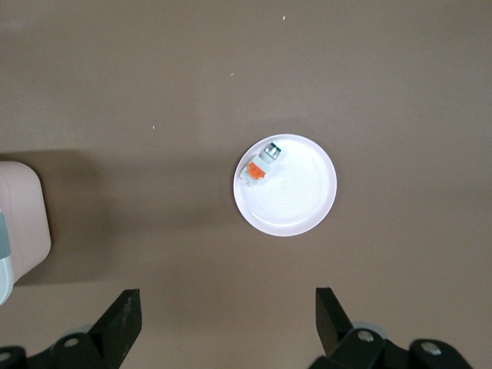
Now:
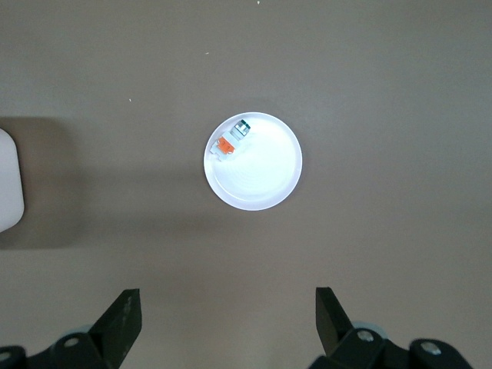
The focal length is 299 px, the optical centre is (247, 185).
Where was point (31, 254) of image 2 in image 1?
[60, 288]
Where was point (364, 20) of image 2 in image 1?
[398, 30]
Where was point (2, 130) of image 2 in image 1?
[25, 165]
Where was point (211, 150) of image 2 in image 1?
[240, 175]
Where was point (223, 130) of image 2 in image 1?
[252, 154]
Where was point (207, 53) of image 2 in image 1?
[232, 74]
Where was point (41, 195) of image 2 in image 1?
[67, 229]
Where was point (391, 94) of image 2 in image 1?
[429, 106]
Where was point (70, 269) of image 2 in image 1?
[100, 302]
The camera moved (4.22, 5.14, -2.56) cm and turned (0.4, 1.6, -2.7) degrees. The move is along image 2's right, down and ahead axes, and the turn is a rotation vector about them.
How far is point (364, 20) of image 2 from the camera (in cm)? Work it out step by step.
Match in image 1: (398, 30)
Lens distortion: small
Without the rotation = (398, 30) rotated by (-0.4, -1.6, 2.7) degrees = (394, 42)
Shift in x = 394 - 364 = 30 px
Pixels from centre = 394 - 247 = 147 px
Depth = (focal length * move right - pixels from centre * move ahead) / shift = (299 * 4.22 - 147 * (-2.56)) / 30 = (1261.78 - (-376.32)) / 30 = 1638.1 / 30 = 54.6 cm
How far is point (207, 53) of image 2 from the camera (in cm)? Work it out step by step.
Match in image 1: (232, 74)
Lens distortion: small
Without the rotation = (232, 74) rotated by (-0.4, -1.6, 2.7) degrees = (229, 75)
Shift in x = 229 - 207 = 22 px
Pixels from centre = 229 - 247 = -18 px
Depth = (focal length * move right - pixels from centre * move ahead) / shift = (299 * 4.22 - (-18) * (-2.56)) / 22 = (1261.78 - 46.08) / 22 = 1215.7 / 22 = 55.3 cm
